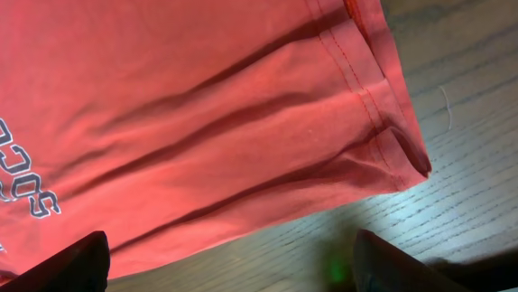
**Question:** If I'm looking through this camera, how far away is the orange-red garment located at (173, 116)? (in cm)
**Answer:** 23.5 centimeters.

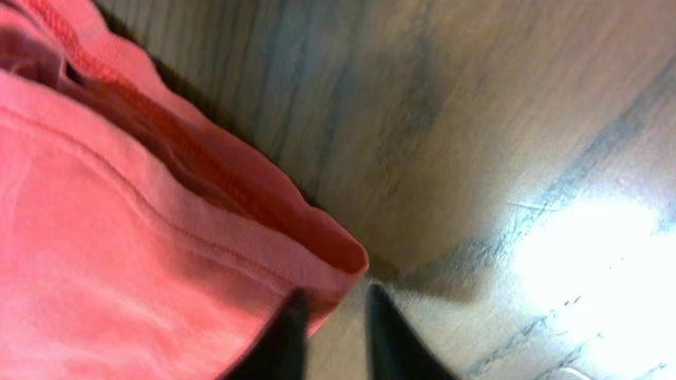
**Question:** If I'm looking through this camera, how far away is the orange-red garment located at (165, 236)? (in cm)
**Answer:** 10.1 centimeters.

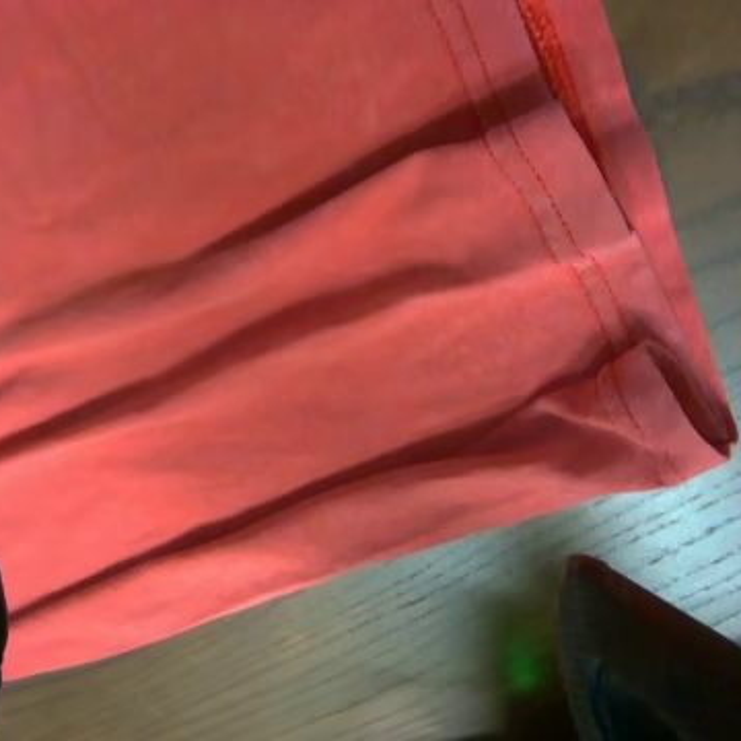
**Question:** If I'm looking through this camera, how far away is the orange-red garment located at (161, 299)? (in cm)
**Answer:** 23.5 centimeters.

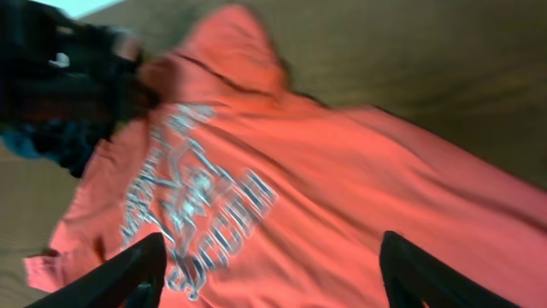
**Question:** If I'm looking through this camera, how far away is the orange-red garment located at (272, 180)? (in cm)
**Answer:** 36.1 centimeters.

